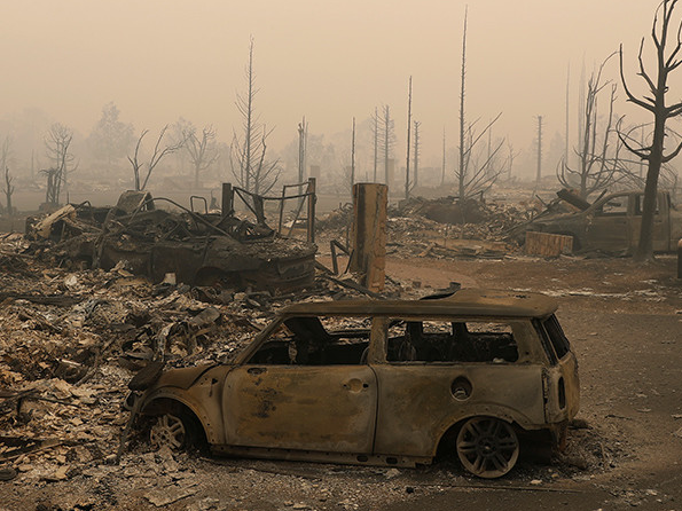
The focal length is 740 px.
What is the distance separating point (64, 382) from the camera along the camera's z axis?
6948 millimetres

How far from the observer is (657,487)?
4734 mm

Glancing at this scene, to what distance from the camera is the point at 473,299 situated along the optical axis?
525 cm

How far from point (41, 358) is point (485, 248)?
52.7ft

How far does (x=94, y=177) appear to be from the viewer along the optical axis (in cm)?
7897

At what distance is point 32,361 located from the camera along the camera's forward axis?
302 inches

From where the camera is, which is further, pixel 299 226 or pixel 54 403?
pixel 299 226

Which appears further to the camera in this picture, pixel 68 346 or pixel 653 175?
pixel 653 175

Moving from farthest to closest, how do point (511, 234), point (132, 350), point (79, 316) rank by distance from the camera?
point (511, 234) > point (79, 316) > point (132, 350)

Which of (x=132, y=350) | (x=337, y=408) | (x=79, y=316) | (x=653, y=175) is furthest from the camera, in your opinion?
(x=653, y=175)

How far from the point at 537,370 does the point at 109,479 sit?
115 inches

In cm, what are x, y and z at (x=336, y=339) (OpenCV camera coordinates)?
(-4, 69, 600)

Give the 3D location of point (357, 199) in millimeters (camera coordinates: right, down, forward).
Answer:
(292, -1013, 13429)

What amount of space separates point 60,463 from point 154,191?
198 feet

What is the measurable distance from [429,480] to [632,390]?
11.0ft

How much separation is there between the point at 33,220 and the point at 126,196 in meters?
3.49

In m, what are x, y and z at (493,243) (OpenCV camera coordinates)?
(4.80, -0.38, 23.26)

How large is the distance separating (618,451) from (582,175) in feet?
84.1

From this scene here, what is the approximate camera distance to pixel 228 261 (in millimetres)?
12713

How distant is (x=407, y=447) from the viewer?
488 cm

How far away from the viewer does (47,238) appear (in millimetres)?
17325

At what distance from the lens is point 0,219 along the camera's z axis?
34464 mm

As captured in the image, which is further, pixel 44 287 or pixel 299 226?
pixel 299 226
